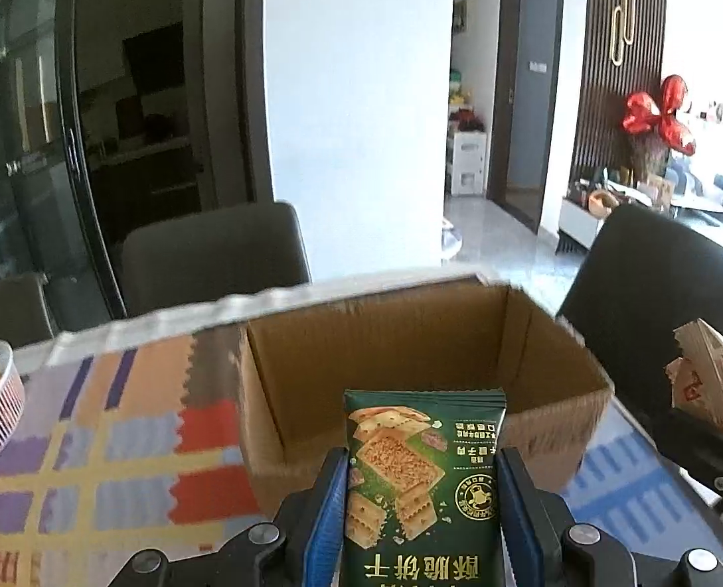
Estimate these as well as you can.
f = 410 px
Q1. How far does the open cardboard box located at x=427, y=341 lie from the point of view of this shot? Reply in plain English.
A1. From the viewpoint of this photo, the open cardboard box located at x=427, y=341 is 34.7 cm away.

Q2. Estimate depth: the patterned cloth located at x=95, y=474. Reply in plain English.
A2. The patterned cloth located at x=95, y=474 appears at a camera distance of 35.3 cm.

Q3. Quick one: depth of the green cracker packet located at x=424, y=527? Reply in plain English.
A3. Looking through the camera, the green cracker packet located at x=424, y=527 is about 9.3 cm away.

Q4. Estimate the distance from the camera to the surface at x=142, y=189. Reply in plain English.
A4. The distance between the lens and the surface at x=142, y=189 is 295.2 cm.

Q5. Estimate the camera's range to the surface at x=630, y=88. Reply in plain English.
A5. The surface at x=630, y=88 sits 192.9 cm from the camera.

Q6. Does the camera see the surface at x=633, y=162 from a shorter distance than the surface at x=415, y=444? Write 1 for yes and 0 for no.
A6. 0

